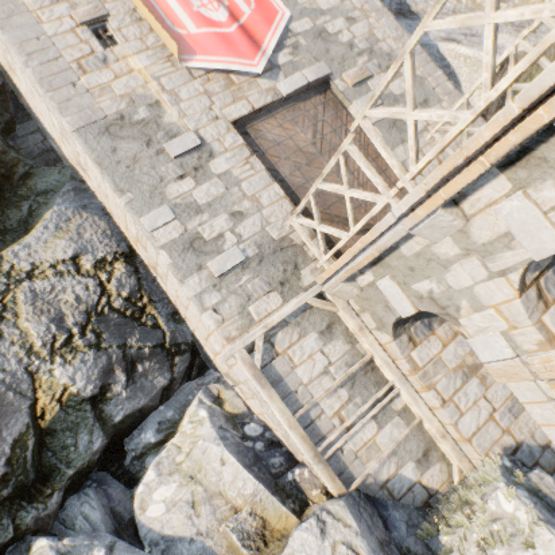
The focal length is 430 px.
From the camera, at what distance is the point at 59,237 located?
9118 millimetres

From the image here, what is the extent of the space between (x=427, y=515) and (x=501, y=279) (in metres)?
4.93

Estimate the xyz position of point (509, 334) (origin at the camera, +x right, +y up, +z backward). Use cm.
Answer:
(306, -76, -585)

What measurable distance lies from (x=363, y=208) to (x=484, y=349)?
4624 mm

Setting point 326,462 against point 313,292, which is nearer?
point 326,462

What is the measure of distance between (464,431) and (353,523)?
9.19ft

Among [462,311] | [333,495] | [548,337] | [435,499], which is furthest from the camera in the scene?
[435,499]

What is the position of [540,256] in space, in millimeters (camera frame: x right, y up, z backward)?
(2837, 223, -4802)

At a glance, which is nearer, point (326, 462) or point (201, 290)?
point (326, 462)

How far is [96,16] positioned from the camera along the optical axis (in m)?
9.42

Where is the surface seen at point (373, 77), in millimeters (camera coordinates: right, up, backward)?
(2413, 5059, -11102)

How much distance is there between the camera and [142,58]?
9.48 meters

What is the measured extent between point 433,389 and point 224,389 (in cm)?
430

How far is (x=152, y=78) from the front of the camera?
9387 millimetres

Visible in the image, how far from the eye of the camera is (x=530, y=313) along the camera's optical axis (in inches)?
216

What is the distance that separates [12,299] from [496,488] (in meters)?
9.10

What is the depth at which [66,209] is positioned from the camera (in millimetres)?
9577

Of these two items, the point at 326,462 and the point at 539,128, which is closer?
the point at 539,128

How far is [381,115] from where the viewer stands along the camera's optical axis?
17.2ft

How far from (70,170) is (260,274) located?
5.62 meters

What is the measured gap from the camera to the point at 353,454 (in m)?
7.93

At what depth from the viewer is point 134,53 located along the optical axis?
373 inches

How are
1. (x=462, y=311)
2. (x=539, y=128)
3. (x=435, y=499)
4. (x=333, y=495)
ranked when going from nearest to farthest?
(x=539, y=128) → (x=462, y=311) → (x=333, y=495) → (x=435, y=499)
